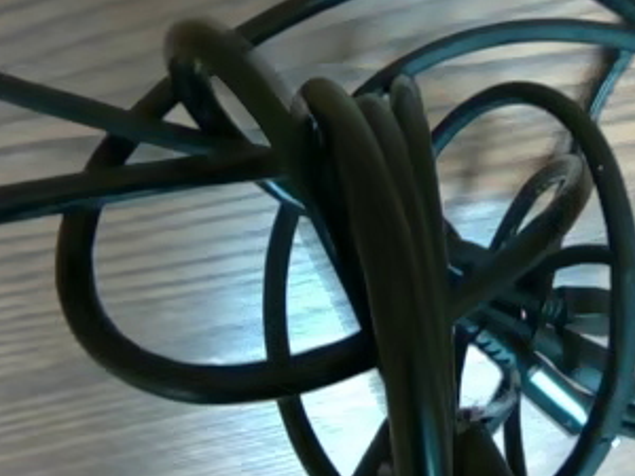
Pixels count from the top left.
Prompt: Please report the distance between the lens and the point at 411,290. Measure in mm. Format: JSON
Response: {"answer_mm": 75}

Prompt: is the point at 312,309 further away than 300mm from cam
Format: JSON
Response: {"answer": false}

Prompt: distance from camera to the point at 496,22? Measure in mm. Format: JSON
Response: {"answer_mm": 174}

Prompt: Guess how far the point at 502,39 is from the lens. Measure in mm. Format: JSON
Response: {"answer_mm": 167}

Prompt: What is the true 3D distance from the point at 502,39 to the point at 312,309? Measure in mm. Format: JSON
Response: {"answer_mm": 99}

Prompt: The point at 466,216 vs the point at 66,9, which is nearer the lens? Format: JSON
Response: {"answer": "point at 66,9"}

Prompt: Tell me the distance from the camera to the point at 350,415. Measure in mm. Format: JSON
Response: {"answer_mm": 239}

Prompt: Can you estimate how far the point at 411,290 is from the point at 466,216? Measure in mm. Format: JSON
Response: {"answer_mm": 133}

